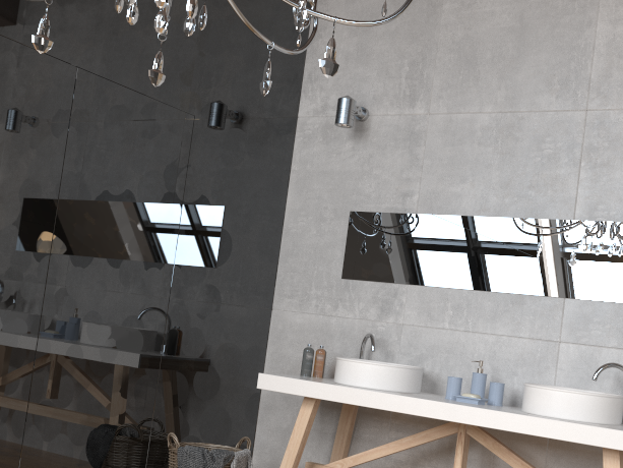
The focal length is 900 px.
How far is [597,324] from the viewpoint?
412cm

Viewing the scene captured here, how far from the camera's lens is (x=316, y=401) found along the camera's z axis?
14.4ft

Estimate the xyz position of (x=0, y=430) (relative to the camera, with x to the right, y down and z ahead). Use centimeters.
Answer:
(-127, 81, 376)

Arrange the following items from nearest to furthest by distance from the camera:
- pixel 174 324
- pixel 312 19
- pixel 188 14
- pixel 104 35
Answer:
pixel 188 14 → pixel 104 35 → pixel 174 324 → pixel 312 19

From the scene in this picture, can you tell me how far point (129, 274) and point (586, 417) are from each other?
218 cm

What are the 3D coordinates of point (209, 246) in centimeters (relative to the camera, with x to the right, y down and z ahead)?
(-53, 7, 476)

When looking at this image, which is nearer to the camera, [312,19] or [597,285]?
[597,285]

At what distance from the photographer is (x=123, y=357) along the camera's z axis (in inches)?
169

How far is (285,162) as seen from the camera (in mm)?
5255

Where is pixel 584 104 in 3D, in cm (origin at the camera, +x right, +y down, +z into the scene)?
(133, -63, 434)

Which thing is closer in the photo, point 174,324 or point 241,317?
point 174,324

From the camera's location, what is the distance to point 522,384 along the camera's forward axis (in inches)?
168

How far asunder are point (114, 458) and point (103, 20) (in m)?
2.00

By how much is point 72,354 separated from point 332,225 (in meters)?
1.66

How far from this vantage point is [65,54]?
157 inches

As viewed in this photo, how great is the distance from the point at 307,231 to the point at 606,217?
172 cm

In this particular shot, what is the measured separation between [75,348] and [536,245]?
2.21 metres

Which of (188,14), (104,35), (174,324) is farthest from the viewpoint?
(174,324)

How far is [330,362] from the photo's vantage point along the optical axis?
4.92 m

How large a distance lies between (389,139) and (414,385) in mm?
1398

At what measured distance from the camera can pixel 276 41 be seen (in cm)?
515

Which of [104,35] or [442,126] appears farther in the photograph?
[442,126]

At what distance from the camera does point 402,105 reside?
4938 mm
